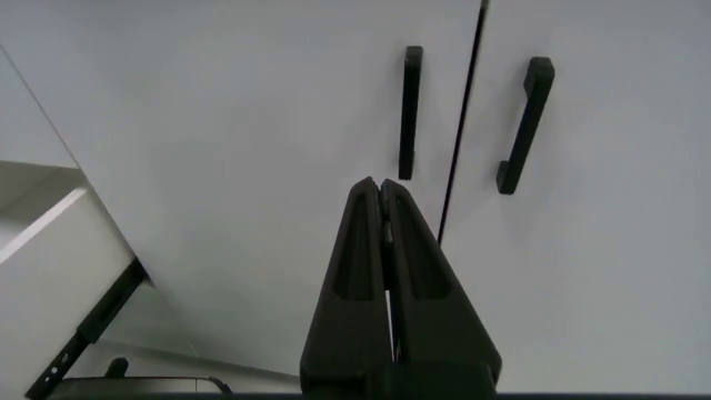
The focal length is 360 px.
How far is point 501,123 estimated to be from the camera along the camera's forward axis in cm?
25.9

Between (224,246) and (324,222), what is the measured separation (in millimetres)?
142

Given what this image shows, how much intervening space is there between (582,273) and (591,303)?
0.054m

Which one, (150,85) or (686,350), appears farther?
(686,350)

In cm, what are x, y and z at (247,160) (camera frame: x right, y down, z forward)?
(-9.6, -3.7, 32.9)

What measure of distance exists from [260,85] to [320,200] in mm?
120

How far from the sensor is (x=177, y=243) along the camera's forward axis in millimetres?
446

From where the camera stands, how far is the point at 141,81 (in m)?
0.292

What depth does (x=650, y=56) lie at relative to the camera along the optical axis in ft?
0.698

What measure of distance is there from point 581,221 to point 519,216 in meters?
0.051

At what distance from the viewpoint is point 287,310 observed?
50.7 centimetres

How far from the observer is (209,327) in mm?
599

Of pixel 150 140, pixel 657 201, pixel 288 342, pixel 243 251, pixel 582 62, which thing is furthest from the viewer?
pixel 288 342

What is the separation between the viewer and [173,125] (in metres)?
0.317

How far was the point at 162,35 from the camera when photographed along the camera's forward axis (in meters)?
0.260

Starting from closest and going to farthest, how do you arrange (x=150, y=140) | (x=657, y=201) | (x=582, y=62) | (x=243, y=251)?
(x=582, y=62), (x=657, y=201), (x=150, y=140), (x=243, y=251)

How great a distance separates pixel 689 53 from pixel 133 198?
49.0cm

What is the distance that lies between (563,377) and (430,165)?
41.0cm

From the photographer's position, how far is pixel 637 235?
0.303 m

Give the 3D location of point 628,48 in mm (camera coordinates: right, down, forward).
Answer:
(165, -92, 212)

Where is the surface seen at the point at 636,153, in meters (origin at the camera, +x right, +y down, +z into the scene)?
(0.203, -0.034, 0.255)

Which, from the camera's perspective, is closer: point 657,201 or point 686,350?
point 657,201

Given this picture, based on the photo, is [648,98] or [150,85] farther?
[150,85]
